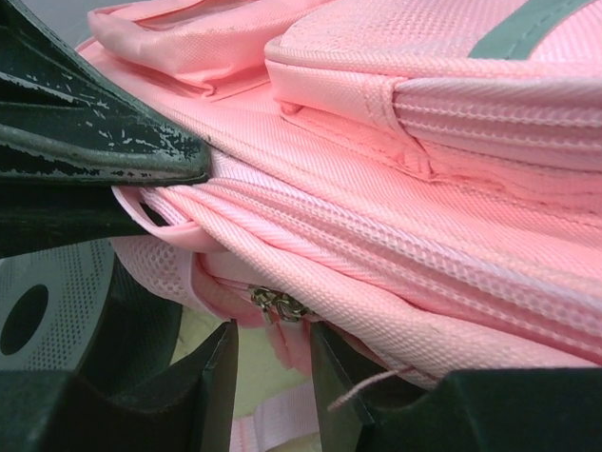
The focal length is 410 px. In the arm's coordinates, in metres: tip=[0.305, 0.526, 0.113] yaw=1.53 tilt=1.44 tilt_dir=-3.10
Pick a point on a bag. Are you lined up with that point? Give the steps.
Bag: pixel (431, 208)
Spot straight below the gripper: (273, 330)
Offset right in the image ≈ 0.068 m
Offset up in the image ≈ -0.012 m (as if seen from straight overhead; perspective puts the point's pixel above the landing spot)
Image right, in the arm's axes = (cos(yaw), sin(yaw)) = (cos(1.53), sin(1.53)) = (0.041, 0.999)
Image up, in the arm's axes = (-sin(yaw), cos(yaw)) = (-0.999, 0.041)
Move = offset right × image right + offset up × image up = 0.068 × (0.041, 0.999) + (-0.012) × (-0.999, 0.041) = (0.015, 0.067) m
New position = tip + move = (0.305, 0.526) + (0.015, 0.067) = (0.320, 0.593) m
Distance to move = √(0.015² + 0.067²) = 0.069 m
Lined up (within 0.02 m)? 0.069 ≥ 0.02, so no
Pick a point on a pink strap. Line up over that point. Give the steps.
Pink strap: pixel (282, 421)
Spot straight below the gripper: (273, 330)
Offset right in the image ≈ -0.051 m (as if seen from straight overhead; perspective puts the point's pixel right of the landing spot)
Offset up in the image ≈ -0.004 m
Image right, in the arm's axes = (cos(yaw), sin(yaw)) = (cos(1.53), sin(1.53)) = (0.041, 0.999)
Image up, in the arm's axes = (-sin(yaw), cos(yaw)) = (-0.999, 0.041)
Move = offset right × image right + offset up × image up = -0.051 × (0.041, 0.999) + (-0.004) × (-0.999, 0.041) = (0.002, -0.051) m
New position = tip + move = (0.305, 0.526) + (0.002, -0.051) = (0.307, 0.475) m
Distance to move = √(0.002² + (-0.051)²) = 0.051 m
Lined up before the move (within 0.02 m)? 0.051 ≥ 0.02, so no
